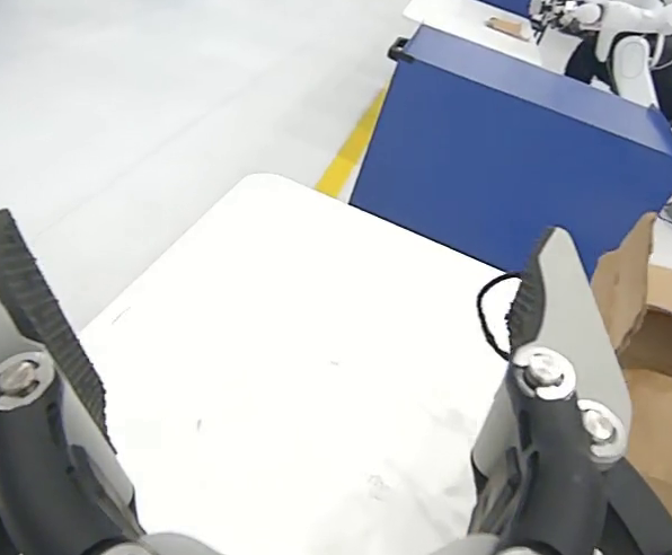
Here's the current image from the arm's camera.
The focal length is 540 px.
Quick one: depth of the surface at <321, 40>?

3.45 metres

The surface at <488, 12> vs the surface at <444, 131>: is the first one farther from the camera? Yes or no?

Yes

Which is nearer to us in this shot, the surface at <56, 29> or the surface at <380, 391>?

The surface at <380, 391>

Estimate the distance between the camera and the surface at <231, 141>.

2.20 metres

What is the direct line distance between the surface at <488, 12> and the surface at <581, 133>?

1.83 metres

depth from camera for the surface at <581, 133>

1.06 metres

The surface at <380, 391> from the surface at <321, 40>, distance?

3.33 metres

